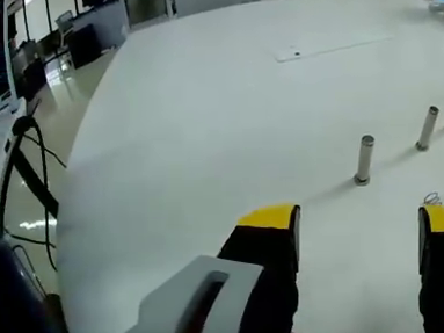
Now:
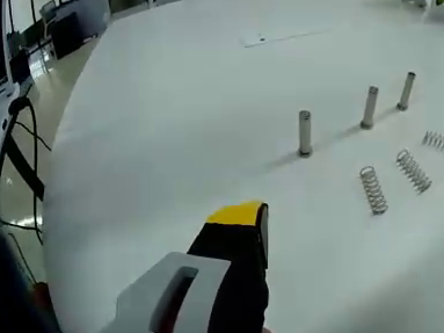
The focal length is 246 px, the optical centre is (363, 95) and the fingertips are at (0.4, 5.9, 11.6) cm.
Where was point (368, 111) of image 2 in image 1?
[425, 132]
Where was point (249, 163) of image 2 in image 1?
[299, 192]
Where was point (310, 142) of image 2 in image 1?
[368, 168]
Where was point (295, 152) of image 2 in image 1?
[351, 179]
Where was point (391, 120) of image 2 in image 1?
out of view
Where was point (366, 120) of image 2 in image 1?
[423, 141]
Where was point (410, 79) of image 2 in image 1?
out of view
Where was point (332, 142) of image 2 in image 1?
[387, 166]
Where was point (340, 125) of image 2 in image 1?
[394, 148]
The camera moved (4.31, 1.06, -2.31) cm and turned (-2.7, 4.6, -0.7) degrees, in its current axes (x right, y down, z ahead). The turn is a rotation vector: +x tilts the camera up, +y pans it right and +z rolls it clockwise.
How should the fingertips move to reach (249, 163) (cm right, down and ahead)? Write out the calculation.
In image 1: (299, 192)
Lens distortion: too large to triangulate
Depth by eye: about 24.3 cm
Right of the camera: about -12.5 cm
Down from the camera: about 7.5 cm
From the fingertips = (right, down, depth) - fingertips = (-12.5, 7.5, 24.3) - (0.4, 5.9, 11.6) = (-12.9, 1.6, 12.7) cm
Is that point where the fingertips would close? no
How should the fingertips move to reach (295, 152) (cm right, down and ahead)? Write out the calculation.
In image 1: (351, 179)
Lens distortion: too large to triangulate
Depth by eye: about 26.8 cm
Right of the camera: about -7.8 cm
Down from the camera: about 6.5 cm
From the fingertips = (right, down, depth) - fingertips = (-7.8, 6.5, 26.8) - (0.4, 5.9, 11.6) = (-8.2, 0.6, 15.2) cm
Is that point where the fingertips would close? no
